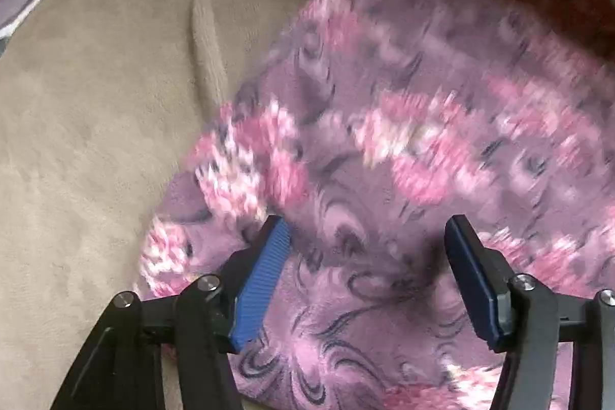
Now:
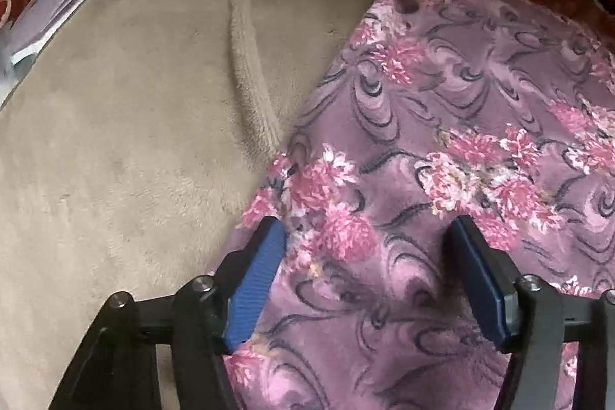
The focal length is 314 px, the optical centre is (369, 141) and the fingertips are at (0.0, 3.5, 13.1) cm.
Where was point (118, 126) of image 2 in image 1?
[85, 98]
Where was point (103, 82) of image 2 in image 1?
[72, 60]
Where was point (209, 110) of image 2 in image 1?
[168, 81]
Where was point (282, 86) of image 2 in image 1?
[235, 58]
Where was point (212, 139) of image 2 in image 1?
[170, 106]
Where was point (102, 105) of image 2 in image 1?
[70, 80]
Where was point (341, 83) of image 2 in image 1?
[287, 50]
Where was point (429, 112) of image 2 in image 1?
[364, 74]
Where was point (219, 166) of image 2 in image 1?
[175, 128]
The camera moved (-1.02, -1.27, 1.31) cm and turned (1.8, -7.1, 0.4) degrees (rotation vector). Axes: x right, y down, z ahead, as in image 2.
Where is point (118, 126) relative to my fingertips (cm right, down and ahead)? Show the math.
In image 1: (85, 98)
Lens distortion: too large to triangulate
Estimated depth ≈ 13.7 cm
Right of the camera ≈ -14.4 cm
Down from the camera ≈ -0.9 cm
Offset = (right, down, depth) - fingertips = (-14.4, -0.9, 13.7) - (0.0, 3.5, 13.1) = (-14.4, -4.4, 0.6) cm
Would closing now pinch that exact spot? no
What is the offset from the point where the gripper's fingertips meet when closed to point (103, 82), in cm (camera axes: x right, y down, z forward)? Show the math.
In image 1: (72, 60)
Lens distortion: too large to triangulate
Estimated depth ≈ 15.0 cm
Right of the camera ≈ -17.8 cm
Down from the camera ≈ -3.9 cm
Offset = (right, down, depth) - fingertips = (-17.8, -3.9, 15.0) - (0.0, 3.5, 13.1) = (-17.8, -7.4, 1.9) cm
Would closing now pinch that exact spot? no
